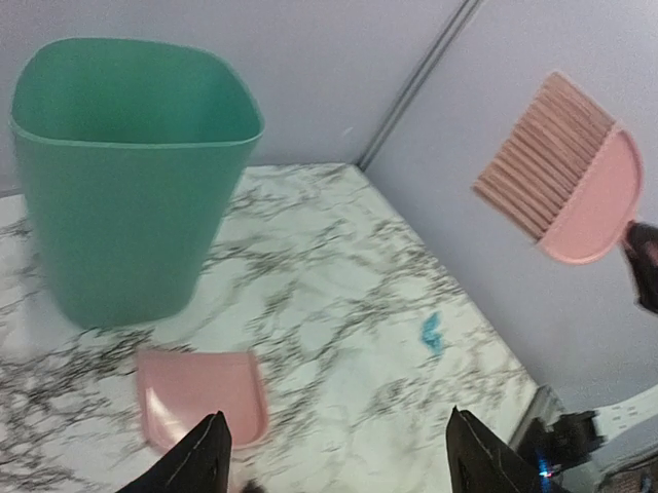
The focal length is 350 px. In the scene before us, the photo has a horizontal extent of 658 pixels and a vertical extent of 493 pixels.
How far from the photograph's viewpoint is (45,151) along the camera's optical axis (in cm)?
15.5

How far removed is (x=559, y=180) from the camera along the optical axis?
199mm

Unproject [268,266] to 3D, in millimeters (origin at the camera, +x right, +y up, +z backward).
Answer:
(-101, -20, -522)

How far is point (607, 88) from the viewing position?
0.465 m

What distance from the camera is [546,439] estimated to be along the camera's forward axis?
1.467 ft

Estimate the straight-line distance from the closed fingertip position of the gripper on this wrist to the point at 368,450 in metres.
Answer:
0.358

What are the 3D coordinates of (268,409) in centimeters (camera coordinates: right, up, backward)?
(-7.8, -18.2, -37.3)

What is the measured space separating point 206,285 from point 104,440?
242mm

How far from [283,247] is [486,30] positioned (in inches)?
25.14

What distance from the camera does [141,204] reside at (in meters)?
0.220

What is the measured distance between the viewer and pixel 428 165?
79.2cm

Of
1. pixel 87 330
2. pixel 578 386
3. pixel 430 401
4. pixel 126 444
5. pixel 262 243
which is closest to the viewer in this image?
pixel 126 444

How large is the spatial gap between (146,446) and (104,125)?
36.3 cm

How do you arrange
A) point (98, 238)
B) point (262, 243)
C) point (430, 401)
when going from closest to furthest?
point (98, 238) → point (430, 401) → point (262, 243)

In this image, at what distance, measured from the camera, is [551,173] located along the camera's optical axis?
0.200 meters

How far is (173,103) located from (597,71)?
0.725 m

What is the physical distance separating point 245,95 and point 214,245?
26.1cm

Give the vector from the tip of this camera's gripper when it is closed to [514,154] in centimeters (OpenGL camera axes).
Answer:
(12.1, 12.0, -11.5)

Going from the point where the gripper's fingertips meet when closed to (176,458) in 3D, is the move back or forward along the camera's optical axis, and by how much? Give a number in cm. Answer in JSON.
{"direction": "back", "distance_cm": 2.7}

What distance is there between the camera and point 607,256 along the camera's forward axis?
532 mm

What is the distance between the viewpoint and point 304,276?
0.543 m

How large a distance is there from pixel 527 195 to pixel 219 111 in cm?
30.5

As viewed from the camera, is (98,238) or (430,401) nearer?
(98,238)

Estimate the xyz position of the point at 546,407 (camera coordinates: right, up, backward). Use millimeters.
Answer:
(451, -329, -599)

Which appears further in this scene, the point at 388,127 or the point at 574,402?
the point at 388,127

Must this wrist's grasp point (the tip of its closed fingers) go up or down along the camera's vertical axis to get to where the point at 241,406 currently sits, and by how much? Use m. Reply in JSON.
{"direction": "down", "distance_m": 0.121}

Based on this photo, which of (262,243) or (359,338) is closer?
(359,338)
